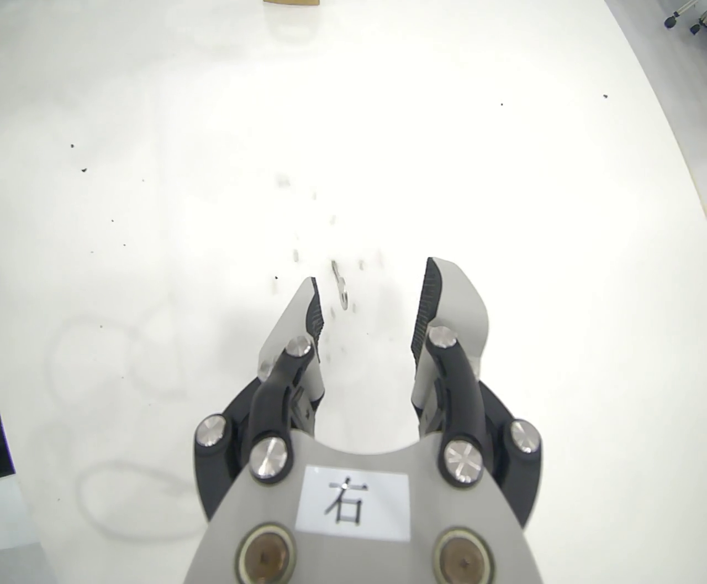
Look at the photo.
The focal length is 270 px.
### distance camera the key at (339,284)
17.0 centimetres.

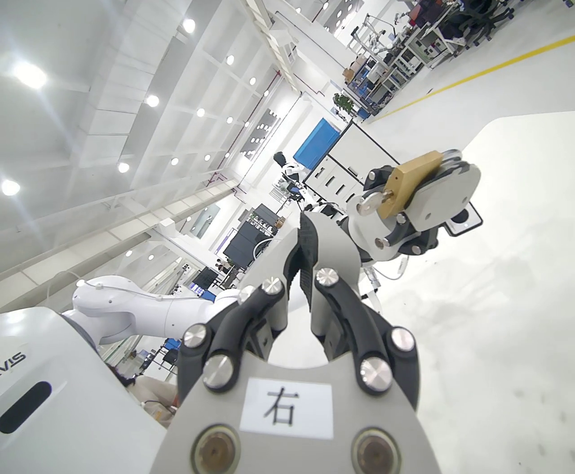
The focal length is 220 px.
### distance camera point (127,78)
267.7 centimetres.

